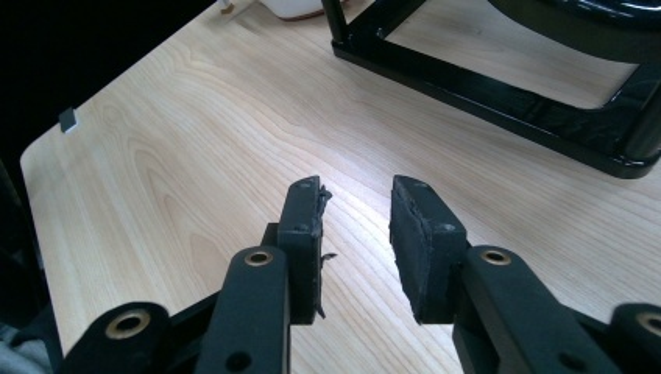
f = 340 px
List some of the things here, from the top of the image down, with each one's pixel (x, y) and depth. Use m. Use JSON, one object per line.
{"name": "black metal stand", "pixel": [621, 137], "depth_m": 0.197}
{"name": "black metal stand", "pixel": [501, 314], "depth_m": 0.067}

